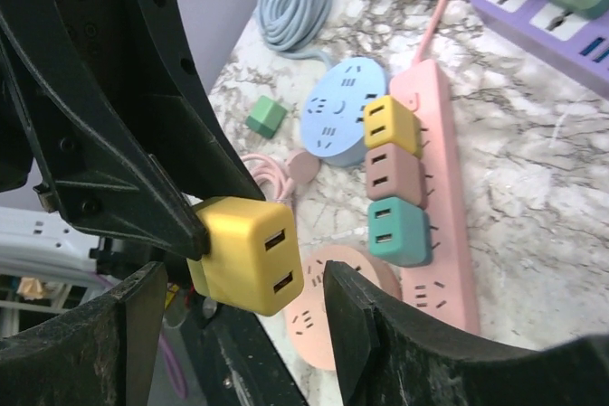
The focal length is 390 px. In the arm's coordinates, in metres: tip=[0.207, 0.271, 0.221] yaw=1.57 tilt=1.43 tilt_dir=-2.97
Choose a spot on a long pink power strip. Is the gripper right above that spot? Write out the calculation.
Long pink power strip: pixel (432, 194)
Going straight down, the gripper lands at: (246, 267)
Error right in the picture ≈ 0.006 m
Error up in the picture ≈ 0.098 m
Picture right, in the arm's axes = (cos(yaw), sin(yaw)) = (cos(1.57), sin(1.57)) = (0.001, 1.000)
Picture up, in the arm's axes = (-sin(yaw), cos(yaw)) = (-1.000, 0.001)
Move = error right × picture right + error up × picture up = 0.006 × (0.001, 1.000) + 0.098 × (-1.000, 0.001) = (-0.098, 0.006) m
Target = tip + move = (0.207, 0.271) + (-0.098, 0.006) = (0.109, 0.277) m
Length of the move = √((-0.098)² + 0.006²) = 0.098 m
Lined up (within 0.02 m)? 0.098 ≥ 0.02, so no
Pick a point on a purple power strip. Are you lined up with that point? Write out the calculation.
Purple power strip: pixel (575, 36)
Going straight down, the gripper lands at: (246, 267)
Error right in the picture ≈ 0.119 m
Error up in the picture ≈ 0.162 m
Picture right, in the arm's axes = (cos(yaw), sin(yaw)) = (cos(1.57), sin(1.57)) = (0.001, 1.000)
Picture up, in the arm's axes = (-sin(yaw), cos(yaw)) = (-1.000, 0.001)
Move = error right × picture right + error up × picture up = 0.119 × (0.001, 1.000) + 0.162 × (-1.000, 0.001) = (-0.162, 0.119) m
Target = tip + move = (0.207, 0.271) + (-0.162, 0.119) = (0.045, 0.390) m
Length of the move = √((-0.162)² + 0.119²) = 0.201 m
Lined up (within 0.02 m)? 0.201 ≥ 0.02, so no
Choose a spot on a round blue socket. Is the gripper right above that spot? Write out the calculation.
Round blue socket: pixel (344, 108)
Going straight down, the gripper lands at: (246, 267)
Error right in the picture ≈ -0.057 m (measured in the arm's xy plane; from this camera angle, the point appears right of the landing spot)
Error up in the picture ≈ 0.222 m
Picture right, in the arm's axes = (cos(yaw), sin(yaw)) = (cos(1.57), sin(1.57)) = (0.001, 1.000)
Picture up, in the arm's axes = (-sin(yaw), cos(yaw)) = (-1.000, 0.001)
Move = error right × picture right + error up × picture up = -0.057 × (0.001, 1.000) + 0.222 × (-1.000, 0.001) = (-0.222, -0.057) m
Target = tip + move = (0.207, 0.271) + (-0.222, -0.057) = (-0.015, 0.214) m
Length of the move = √((-0.222)² + (-0.057)²) = 0.229 m
Lined up (within 0.02 m)? 0.229 ≥ 0.02, so no
